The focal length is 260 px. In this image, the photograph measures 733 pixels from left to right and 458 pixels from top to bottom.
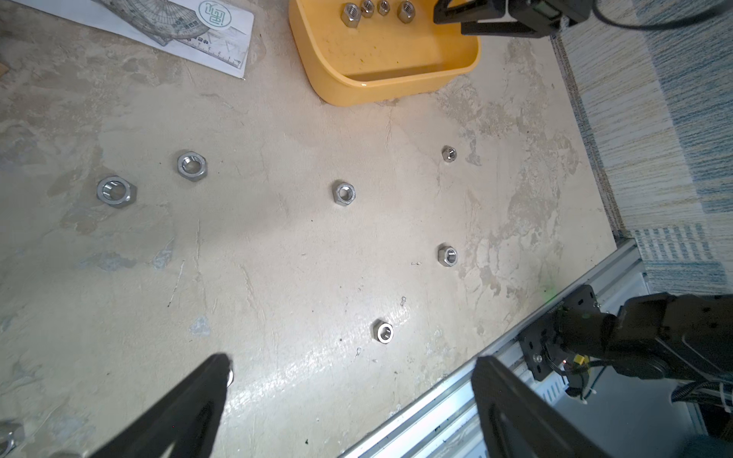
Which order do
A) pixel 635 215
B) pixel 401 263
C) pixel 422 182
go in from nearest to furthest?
1. pixel 401 263
2. pixel 422 182
3. pixel 635 215

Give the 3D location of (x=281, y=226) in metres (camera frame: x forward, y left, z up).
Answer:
(0.279, 0.081, -0.004)

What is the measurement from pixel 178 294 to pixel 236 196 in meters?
0.100

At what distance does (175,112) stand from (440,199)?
32.6cm

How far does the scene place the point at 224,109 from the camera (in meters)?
0.271

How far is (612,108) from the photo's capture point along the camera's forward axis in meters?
0.513

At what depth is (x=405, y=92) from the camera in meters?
0.327

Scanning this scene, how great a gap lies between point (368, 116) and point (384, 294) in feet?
0.699

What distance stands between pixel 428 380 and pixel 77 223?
1.278 ft

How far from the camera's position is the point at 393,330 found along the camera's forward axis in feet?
0.997

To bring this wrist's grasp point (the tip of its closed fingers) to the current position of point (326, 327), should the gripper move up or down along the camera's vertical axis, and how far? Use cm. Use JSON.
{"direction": "down", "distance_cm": 5.8}

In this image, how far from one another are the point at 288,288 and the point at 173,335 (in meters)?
0.106

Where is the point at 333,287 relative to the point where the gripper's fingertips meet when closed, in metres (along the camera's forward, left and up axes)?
(0.196, 0.026, -0.019)

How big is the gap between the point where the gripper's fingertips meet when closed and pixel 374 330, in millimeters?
218

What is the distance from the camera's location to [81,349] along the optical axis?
0.207 metres

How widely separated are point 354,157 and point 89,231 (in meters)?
0.261

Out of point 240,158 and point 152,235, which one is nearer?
point 152,235

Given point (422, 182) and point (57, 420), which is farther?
point (422, 182)

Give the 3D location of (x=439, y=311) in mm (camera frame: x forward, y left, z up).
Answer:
(341, -112, -111)

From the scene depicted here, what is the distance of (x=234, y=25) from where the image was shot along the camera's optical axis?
0.922 ft

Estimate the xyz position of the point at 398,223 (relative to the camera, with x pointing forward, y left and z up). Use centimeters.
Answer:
(33.4, -5.5, -0.1)

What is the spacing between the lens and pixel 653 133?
477mm

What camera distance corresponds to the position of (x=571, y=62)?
1.788 ft

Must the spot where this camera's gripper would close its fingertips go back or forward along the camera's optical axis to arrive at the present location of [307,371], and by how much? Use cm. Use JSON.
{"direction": "forward", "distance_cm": 17.5}

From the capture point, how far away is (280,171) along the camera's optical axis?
285 mm

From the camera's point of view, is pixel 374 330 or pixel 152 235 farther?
pixel 374 330

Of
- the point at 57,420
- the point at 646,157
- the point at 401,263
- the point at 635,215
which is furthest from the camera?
the point at 635,215
